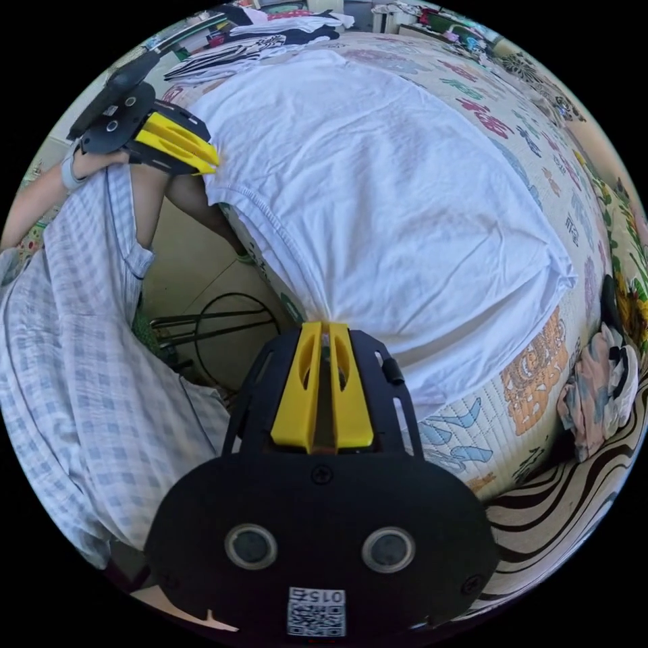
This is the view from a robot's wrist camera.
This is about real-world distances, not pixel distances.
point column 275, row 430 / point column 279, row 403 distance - 12 millimeters
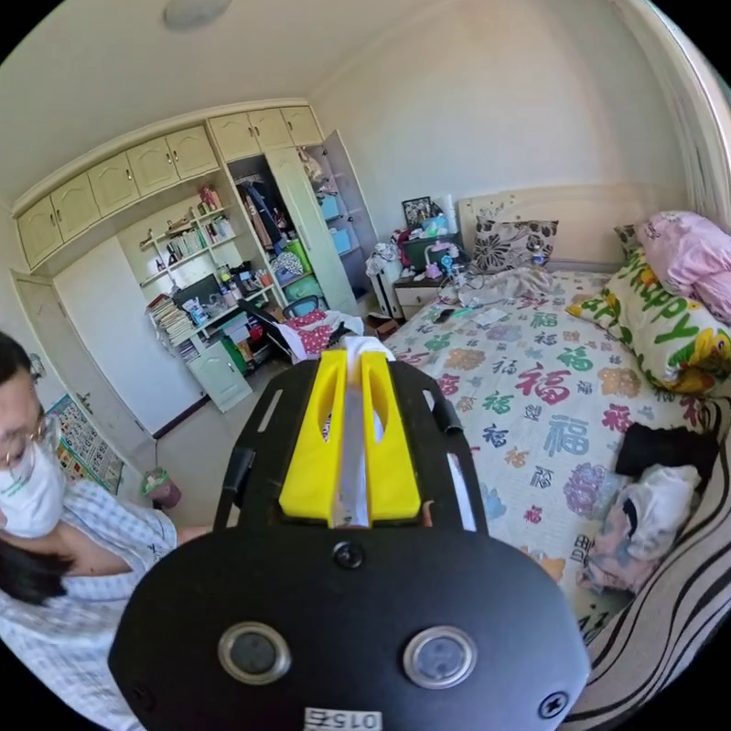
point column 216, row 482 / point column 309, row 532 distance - 1968 millimeters
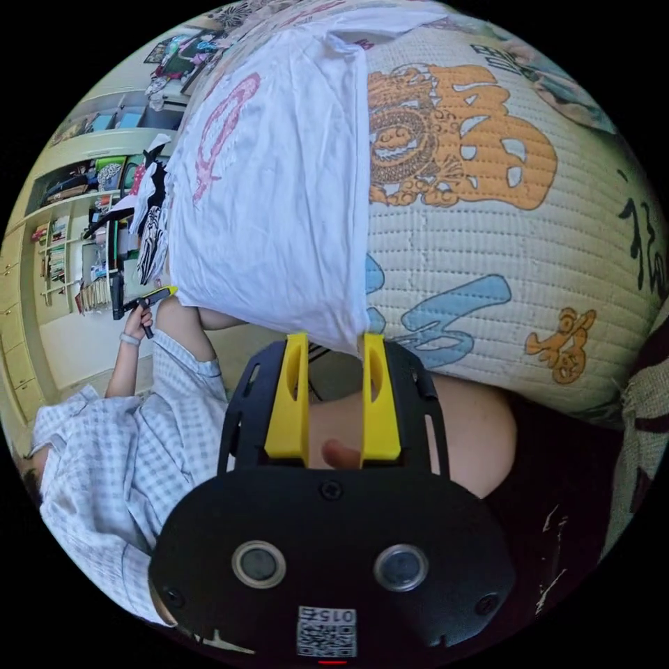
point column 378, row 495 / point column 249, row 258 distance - 241 millimeters
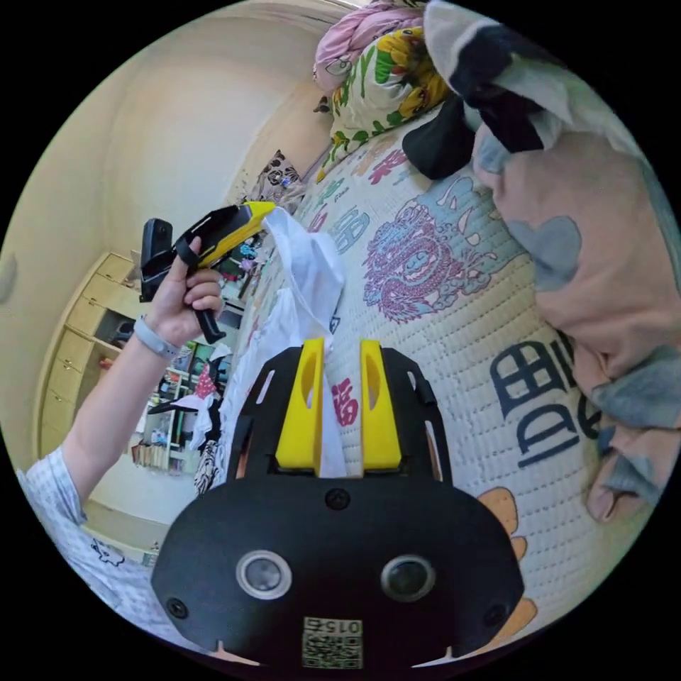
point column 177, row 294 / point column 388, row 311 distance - 248 millimeters
